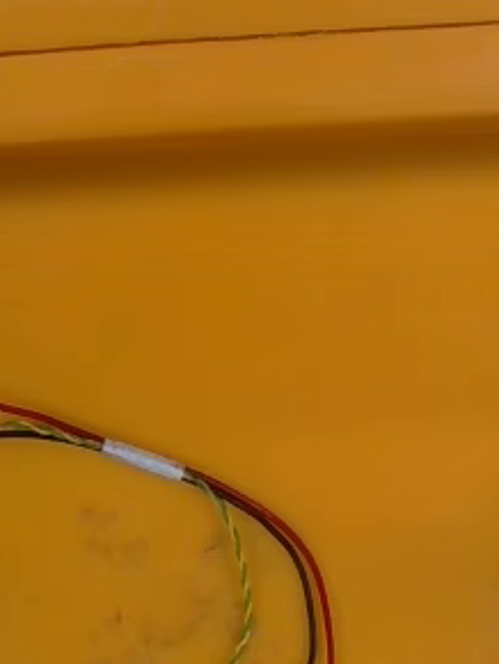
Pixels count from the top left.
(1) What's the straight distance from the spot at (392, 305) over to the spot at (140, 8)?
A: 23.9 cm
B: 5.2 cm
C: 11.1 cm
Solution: C
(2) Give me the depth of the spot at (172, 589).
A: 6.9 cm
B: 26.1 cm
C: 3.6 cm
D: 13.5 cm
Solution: B
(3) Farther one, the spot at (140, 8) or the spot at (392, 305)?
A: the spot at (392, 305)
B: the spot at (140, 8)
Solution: A
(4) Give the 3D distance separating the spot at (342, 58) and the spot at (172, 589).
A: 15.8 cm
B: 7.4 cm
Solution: A
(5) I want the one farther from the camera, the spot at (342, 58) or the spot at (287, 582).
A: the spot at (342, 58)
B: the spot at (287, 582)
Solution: B
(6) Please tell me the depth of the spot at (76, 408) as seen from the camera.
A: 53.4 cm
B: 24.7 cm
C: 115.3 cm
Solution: B
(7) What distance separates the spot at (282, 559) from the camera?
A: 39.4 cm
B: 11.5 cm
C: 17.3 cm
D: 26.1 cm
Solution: D
